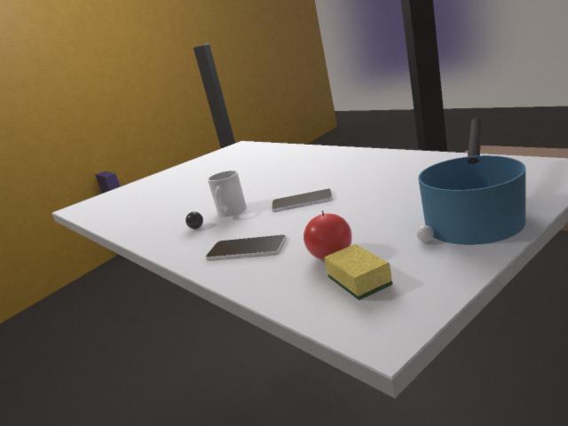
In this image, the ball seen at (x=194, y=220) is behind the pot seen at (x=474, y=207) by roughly 350mm.
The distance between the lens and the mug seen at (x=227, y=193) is 1106mm.
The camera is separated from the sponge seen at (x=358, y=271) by 680mm.
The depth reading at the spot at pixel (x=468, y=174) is 868mm.
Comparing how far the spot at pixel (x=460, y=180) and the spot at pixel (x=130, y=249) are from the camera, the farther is the spot at pixel (x=130, y=249).
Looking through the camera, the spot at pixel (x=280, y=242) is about 902mm away.
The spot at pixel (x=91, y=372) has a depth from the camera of 2250mm.
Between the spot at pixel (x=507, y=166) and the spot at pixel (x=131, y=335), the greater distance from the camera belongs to the spot at pixel (x=131, y=335).
